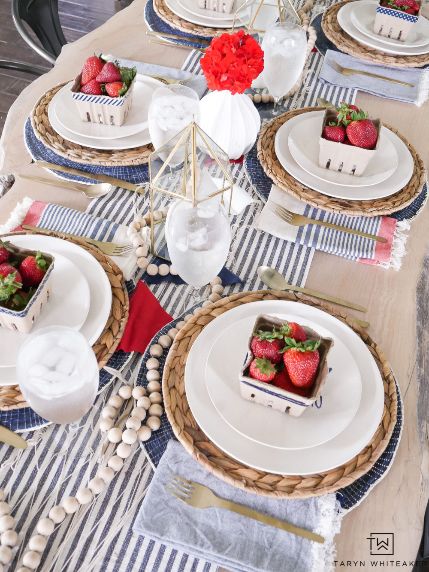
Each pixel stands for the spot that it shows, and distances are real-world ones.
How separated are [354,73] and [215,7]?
47cm

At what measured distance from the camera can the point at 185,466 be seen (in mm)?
667

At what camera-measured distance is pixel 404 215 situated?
104cm

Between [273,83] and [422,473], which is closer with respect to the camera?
[422,473]

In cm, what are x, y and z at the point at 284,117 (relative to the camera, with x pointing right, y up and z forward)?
(17, 42, 120)

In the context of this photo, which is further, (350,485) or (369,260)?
(369,260)

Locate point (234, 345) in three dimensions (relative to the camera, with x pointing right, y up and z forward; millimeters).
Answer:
(31, -91, 746)

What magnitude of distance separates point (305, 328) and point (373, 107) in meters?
0.90

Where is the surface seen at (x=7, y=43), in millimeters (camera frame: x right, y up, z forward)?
(-1424, 1665, 3320)

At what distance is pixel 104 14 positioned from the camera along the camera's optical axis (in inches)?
144

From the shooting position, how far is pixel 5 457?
0.68 m

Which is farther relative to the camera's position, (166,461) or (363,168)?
(363,168)

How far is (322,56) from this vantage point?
1491 mm

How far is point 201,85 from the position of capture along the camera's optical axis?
4.25 ft

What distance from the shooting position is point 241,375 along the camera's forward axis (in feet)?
2.11

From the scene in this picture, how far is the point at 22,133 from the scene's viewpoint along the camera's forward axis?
1161 millimetres

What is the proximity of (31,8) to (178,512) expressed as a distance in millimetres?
1769

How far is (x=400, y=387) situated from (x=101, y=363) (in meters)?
0.48

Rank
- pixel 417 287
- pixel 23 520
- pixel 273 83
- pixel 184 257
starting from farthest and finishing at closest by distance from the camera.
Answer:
pixel 273 83
pixel 417 287
pixel 184 257
pixel 23 520

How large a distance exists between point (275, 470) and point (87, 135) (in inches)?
32.0

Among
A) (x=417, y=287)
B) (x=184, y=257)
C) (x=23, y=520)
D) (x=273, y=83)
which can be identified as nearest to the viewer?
(x=23, y=520)

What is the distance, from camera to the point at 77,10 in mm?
3666

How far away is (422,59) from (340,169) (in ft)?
2.22
